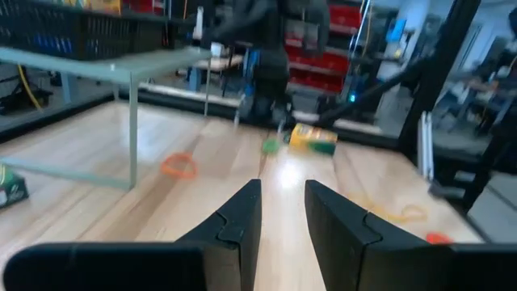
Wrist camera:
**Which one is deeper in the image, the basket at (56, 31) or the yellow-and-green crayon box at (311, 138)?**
the yellow-and-green crayon box

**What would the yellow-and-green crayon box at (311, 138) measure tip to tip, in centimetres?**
about 9.3 centimetres

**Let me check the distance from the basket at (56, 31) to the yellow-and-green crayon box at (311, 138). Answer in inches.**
about 17.4 inches

